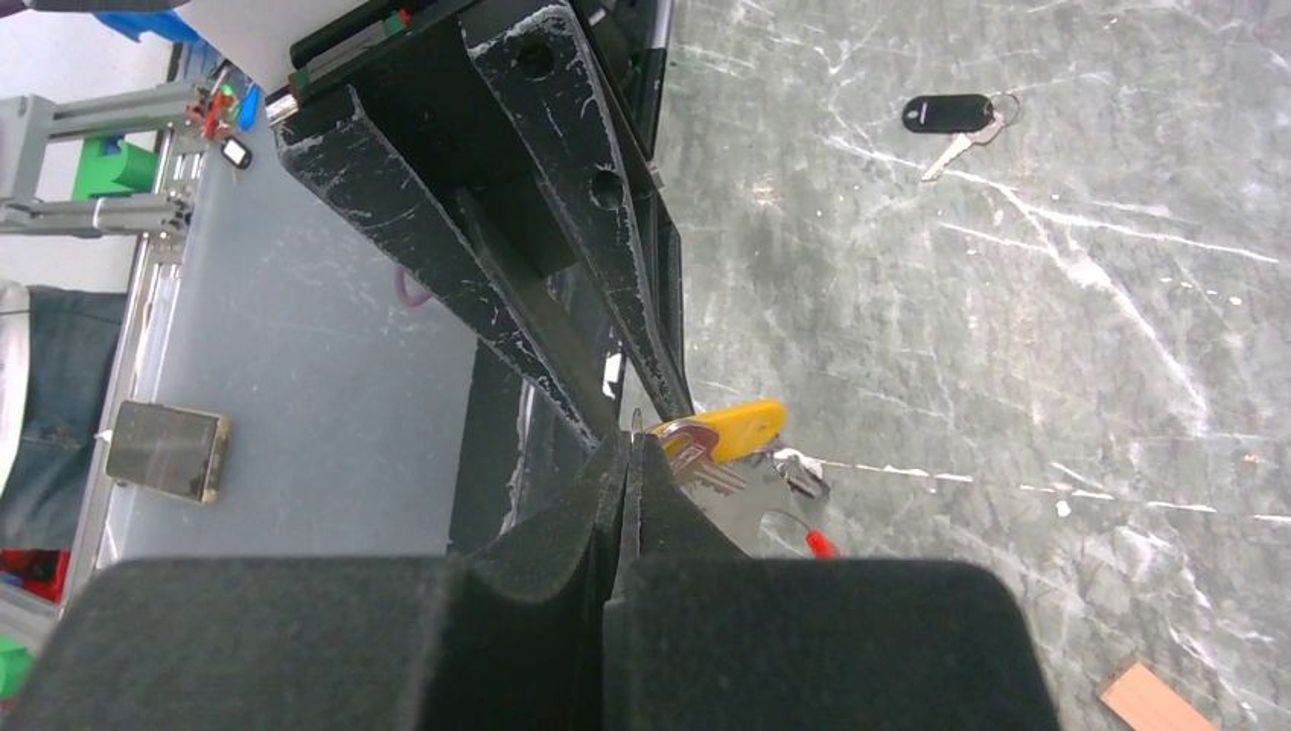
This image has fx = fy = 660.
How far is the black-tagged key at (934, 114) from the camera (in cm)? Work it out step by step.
Physical size ≈ 4.9 cm
Endpoints: (902, 114), (991, 114)
Apparent size = 991 − 902 = 89 px
Depth = focal length × physical size ÷ apparent size = 660 × 4.9 ÷ 89 = 36.3 cm
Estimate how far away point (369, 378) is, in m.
0.525
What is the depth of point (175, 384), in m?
0.629
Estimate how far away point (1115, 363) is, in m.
0.332
